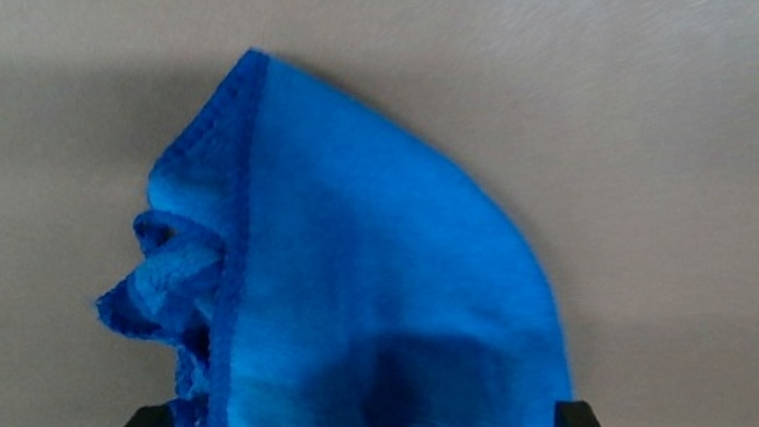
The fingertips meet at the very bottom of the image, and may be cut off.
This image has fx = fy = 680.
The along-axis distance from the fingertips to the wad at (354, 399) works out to 1.9 centimeters.
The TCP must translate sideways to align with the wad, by 0.4 centimeters left.
